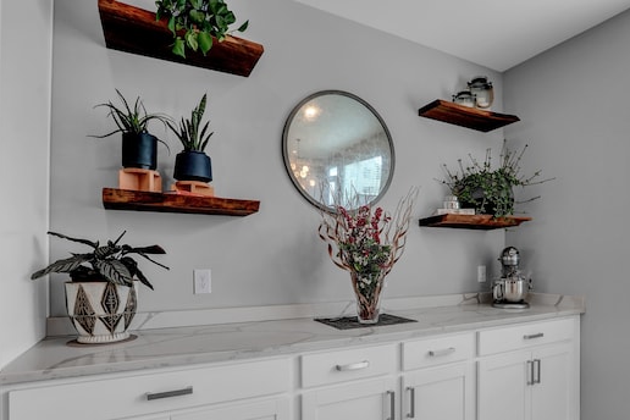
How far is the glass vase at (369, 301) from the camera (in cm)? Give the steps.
Edges: (369, 274), (369, 324)
Actual size ≈ 25.0 cm
Size in the image = 324 − 274 = 50 px
Focal length ≈ 410 px
Depth = focal length × actual size / size in the image = 410 × 25.0 / 50 = 205.0 cm
